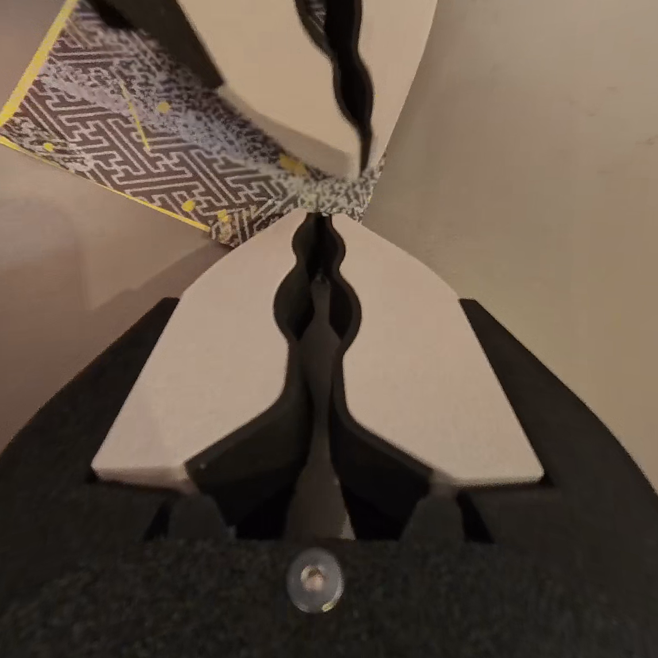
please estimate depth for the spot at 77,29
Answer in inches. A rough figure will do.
That's 5 in.

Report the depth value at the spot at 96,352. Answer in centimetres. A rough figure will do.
Around 13 cm.

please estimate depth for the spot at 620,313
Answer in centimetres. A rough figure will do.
Roughly 16 cm.

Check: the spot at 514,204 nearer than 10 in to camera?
Yes.

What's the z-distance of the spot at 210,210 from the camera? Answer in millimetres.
It's about 136 mm away.

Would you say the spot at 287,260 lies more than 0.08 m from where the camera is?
Yes.

